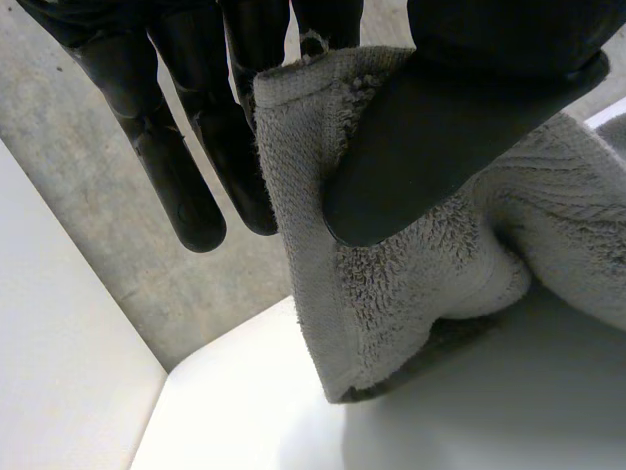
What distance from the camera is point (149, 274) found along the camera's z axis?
0.629m

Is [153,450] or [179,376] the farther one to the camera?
[179,376]

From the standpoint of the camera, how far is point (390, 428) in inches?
11.01

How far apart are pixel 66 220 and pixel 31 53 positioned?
0.792ft

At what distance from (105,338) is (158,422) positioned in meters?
0.138

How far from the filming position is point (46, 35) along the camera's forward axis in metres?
0.560

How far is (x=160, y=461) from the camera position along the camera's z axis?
1.347 feet

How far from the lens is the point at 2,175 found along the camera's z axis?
1.708 ft

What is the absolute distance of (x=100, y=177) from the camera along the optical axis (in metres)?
0.596

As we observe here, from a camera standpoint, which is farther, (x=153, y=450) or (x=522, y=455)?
(x=153, y=450)

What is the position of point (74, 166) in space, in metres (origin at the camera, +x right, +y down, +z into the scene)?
(-0.360, -0.103, 0.588)

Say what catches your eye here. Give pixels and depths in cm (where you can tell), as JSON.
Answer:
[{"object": "towel", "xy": [393, 287]}, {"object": "table", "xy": [442, 415], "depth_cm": 26.1}]

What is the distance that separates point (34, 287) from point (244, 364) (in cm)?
27.0

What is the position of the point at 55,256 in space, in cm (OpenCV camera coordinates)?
(-35.3, 2.9, 53.3)

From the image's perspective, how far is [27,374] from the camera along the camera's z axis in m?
0.385

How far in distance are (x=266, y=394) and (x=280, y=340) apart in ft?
0.360

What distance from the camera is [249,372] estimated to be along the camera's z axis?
0.492 meters

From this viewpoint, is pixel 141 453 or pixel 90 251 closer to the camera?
pixel 141 453
